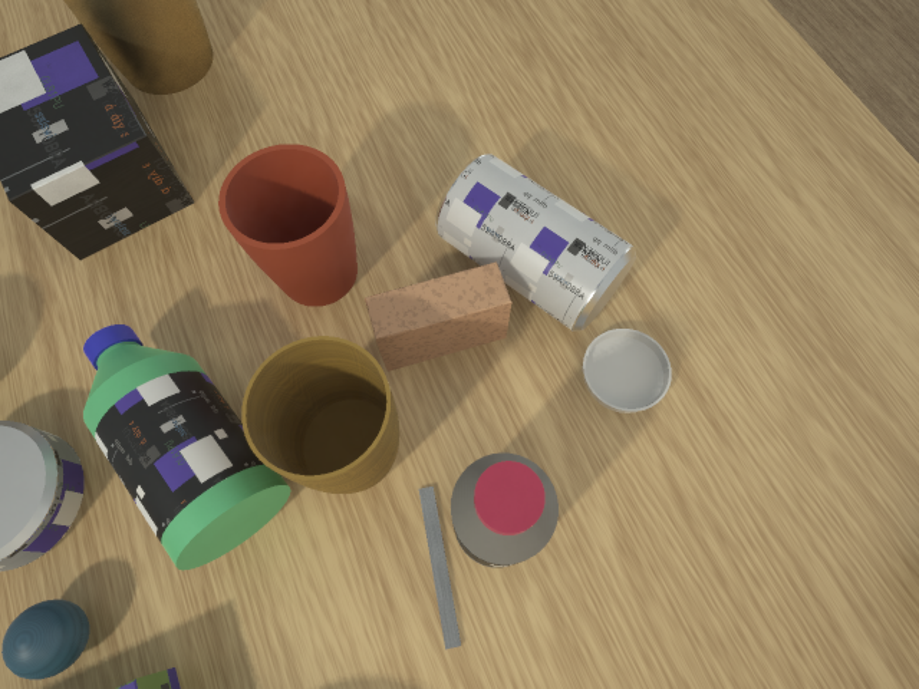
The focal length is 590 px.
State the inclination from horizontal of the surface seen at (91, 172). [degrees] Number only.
90
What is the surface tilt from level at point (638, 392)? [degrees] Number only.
0
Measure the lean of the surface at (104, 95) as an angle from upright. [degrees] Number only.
90
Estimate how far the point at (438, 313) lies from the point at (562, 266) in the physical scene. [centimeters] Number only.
8
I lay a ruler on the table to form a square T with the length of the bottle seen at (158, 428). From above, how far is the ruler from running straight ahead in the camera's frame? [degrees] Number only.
49
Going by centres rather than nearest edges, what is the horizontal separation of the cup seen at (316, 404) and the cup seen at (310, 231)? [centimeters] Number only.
13
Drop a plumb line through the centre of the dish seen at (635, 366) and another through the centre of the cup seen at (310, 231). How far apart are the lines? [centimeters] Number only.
23
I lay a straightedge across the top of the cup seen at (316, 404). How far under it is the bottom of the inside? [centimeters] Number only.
9
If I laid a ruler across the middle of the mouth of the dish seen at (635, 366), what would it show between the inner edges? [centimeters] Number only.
5
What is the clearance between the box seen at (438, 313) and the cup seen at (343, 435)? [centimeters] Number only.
2
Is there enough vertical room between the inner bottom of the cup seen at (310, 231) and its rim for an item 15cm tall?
No.
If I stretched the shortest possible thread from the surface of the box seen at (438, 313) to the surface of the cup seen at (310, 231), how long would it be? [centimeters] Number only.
3
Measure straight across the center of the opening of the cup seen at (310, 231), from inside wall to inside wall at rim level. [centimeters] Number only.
7
